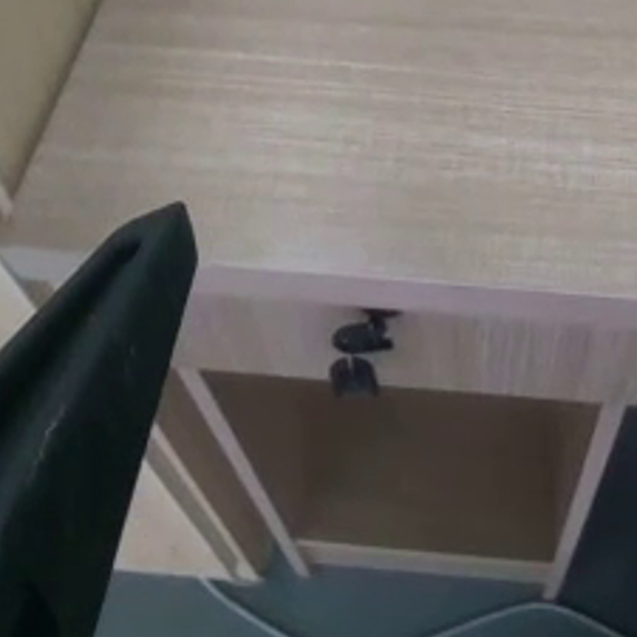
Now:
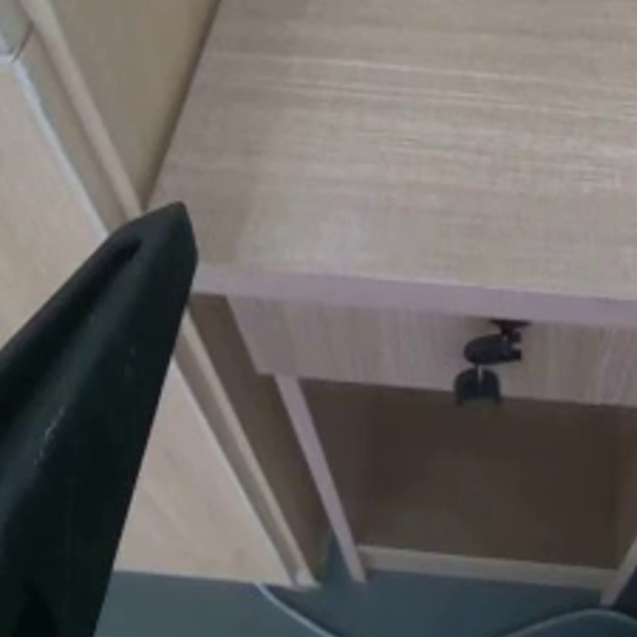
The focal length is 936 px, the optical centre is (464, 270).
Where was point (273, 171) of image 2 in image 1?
[141, 161]
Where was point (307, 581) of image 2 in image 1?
[248, 576]
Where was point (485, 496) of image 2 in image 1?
[423, 491]
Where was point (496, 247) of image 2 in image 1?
[356, 235]
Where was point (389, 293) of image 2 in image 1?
[249, 280]
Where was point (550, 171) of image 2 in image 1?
[417, 160]
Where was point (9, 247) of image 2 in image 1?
out of view
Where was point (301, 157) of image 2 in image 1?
[170, 147]
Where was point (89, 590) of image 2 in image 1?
on the gripper
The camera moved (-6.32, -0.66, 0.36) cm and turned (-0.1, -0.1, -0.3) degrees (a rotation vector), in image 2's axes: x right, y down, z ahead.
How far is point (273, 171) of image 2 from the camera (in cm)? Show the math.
In image 1: (141, 161)
Lens distortion: small
Corrected for the turn = (141, 161) rotated by (0.1, 0.1, 0.3) degrees = (143, 158)
Shift in x = 143 - 273 = -130 px
Pixels from centre = 143 - 464 = -321 px
Depth = (focal length * move right - pixels from centre * move ahead) / shift = (936 * (-6.32) - (-321) * 0.36) / (-130) = (-5915.52 - (-115.56)) / (-130) = -5799.96 / (-130) = 44.6 cm
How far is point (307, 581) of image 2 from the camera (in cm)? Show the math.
In image 1: (248, 576)
Lens distortion: small
Corrected for the turn = (248, 576) rotated by (0.1, 0.1, 0.3) degrees = (248, 573)
Shift in x = 248 - 307 = -59 px
Pixels from centre = 248 - 464 = -216 px
Depth = (focal length * move right - pixels from centre * move ahead) / shift = (936 * (-6.32) - (-216) * 0.36) / (-59) = (-5915.52 - (-77.76)) / (-59) = -5837.76 / (-59) = 98.9 cm
